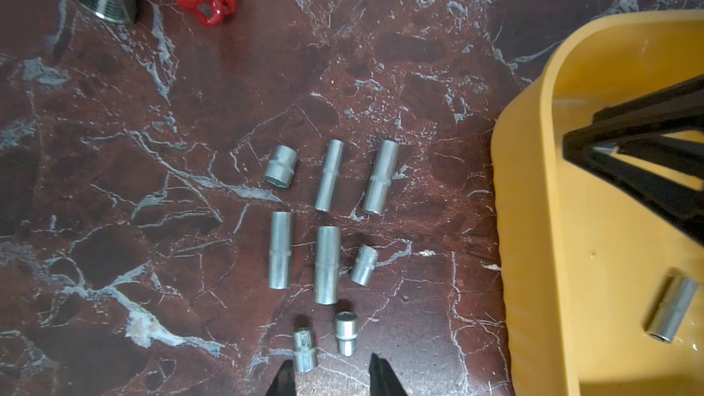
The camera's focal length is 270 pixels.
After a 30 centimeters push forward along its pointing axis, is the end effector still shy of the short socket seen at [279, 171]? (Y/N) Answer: N.
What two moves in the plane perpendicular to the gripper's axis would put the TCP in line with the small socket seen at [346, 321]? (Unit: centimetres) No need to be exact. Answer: Right by 1 centimeter, then down by 5 centimeters.
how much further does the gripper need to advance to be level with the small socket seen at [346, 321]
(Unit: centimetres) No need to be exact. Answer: 7 centimeters.
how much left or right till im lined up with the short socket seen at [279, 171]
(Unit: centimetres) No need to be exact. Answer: Left by 4 centimeters.
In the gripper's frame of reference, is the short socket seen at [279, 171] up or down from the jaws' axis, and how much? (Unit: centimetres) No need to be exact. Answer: Up by 3 centimeters.
